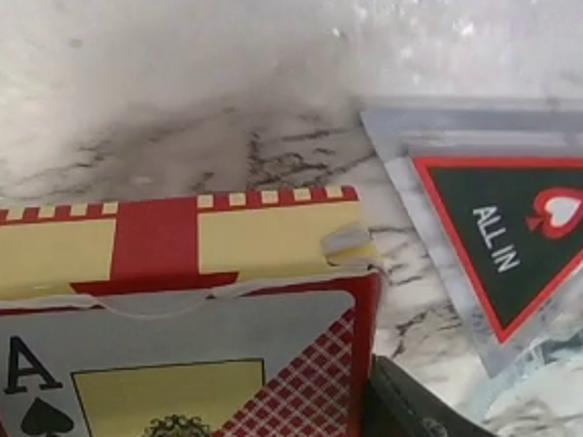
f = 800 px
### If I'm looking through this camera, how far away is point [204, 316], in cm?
11.9 cm

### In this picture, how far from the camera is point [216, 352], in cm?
12.4 cm

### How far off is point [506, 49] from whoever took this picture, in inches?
6.3 in

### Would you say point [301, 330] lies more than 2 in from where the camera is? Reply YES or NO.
YES

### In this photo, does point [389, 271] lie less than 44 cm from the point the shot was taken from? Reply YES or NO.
YES

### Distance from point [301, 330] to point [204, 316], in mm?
15 mm

